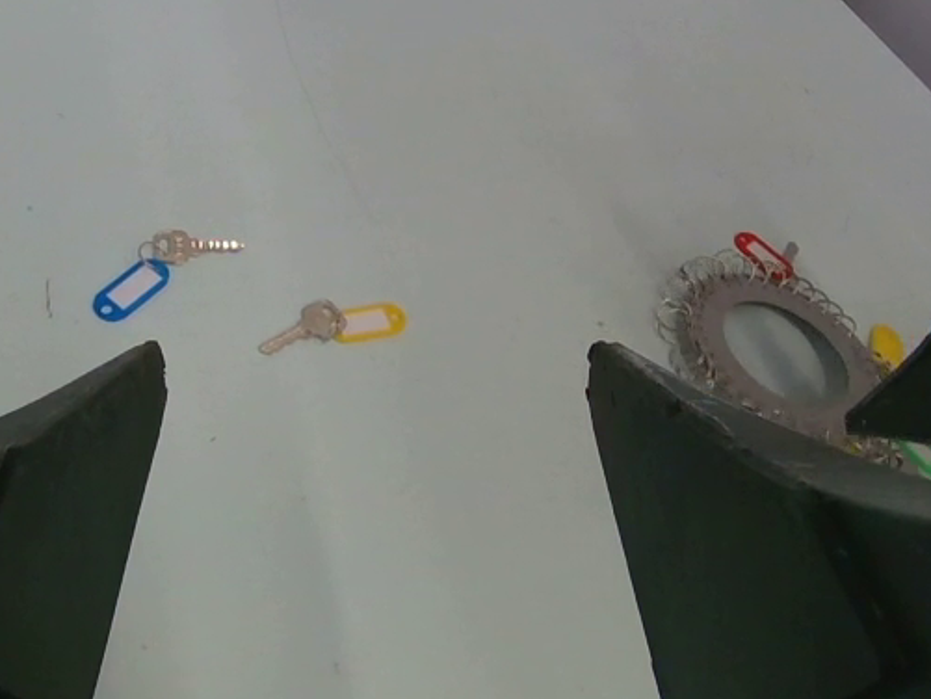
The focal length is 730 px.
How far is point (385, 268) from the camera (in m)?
0.464
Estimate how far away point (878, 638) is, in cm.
6.4
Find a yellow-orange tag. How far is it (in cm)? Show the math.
Position in the image: (374, 322)
Endpoints: (346, 326), (404, 315)
Span in pixels = √((404 − 346)² + (326 − 315)²) = 59 px
True span ≈ 3.7 cm
Depth = focal length × true span / span in pixels = 730 × 3.7 / 59 = 45.8 cm
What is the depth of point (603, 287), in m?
0.496
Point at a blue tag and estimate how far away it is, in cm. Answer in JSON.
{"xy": [158, 272], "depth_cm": 42.5}
